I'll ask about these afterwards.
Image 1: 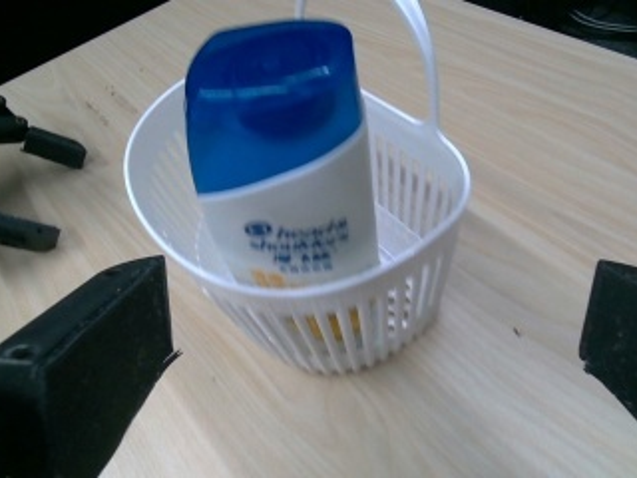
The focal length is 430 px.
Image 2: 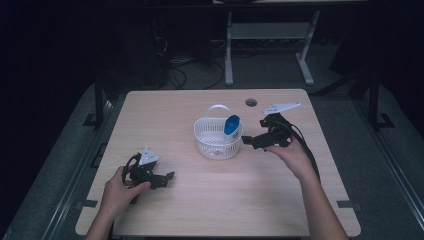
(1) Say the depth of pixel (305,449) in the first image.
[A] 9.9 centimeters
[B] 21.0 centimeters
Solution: B
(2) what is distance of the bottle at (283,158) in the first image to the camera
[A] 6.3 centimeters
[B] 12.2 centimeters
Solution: B
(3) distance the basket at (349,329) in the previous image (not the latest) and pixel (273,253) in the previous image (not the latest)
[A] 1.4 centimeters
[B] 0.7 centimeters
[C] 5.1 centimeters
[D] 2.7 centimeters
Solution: C
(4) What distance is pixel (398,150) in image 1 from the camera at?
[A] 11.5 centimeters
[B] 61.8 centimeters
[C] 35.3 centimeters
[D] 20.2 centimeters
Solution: D
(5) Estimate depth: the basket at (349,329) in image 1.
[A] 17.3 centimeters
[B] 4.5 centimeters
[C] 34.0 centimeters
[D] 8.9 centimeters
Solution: A
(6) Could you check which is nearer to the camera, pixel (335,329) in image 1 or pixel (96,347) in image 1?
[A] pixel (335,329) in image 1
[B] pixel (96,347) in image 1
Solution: B
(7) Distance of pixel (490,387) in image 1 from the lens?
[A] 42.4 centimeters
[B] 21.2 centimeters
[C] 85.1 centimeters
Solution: B
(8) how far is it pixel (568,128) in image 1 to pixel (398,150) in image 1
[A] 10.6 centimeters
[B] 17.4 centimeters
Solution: B
